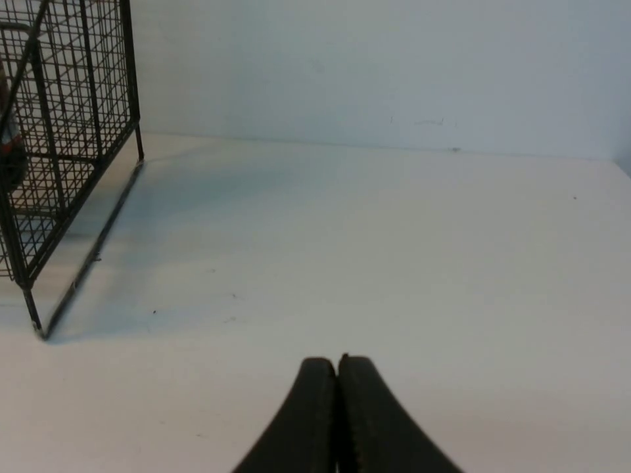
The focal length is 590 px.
From where this photo was taken, how far away is the spot at [48, 405]? Roughly is fine. Answer: Its depth is about 320 mm.
The spot at [37, 370] is how far from the camera? Roughly is fine. Answer: Roughly 340 mm from the viewpoint.
Checking: how far is the spot at [103, 256] from my camera right now? Roughly is fine. Answer: Approximately 434 mm.
how far apart the spot at [597, 383] and the spot at [513, 172]
Roughly is fine. Answer: approx 273 mm
What's the z-distance of the spot at [310, 216] from the camera? Roughly is fine. Answer: Maybe 495 mm.
What distance is there between the spot at [310, 216] and the spot at [103, 256]? Roughly is fine. Answer: Roughly 165 mm.
For the spot at [597, 383] and the spot at [513, 172], whose distance to the camera is larger? Answer: The spot at [513, 172] is further away.
Along the viewing direction, how far away is the spot at [585, 392]? Roughly is fine. Answer: Looks like 345 mm.
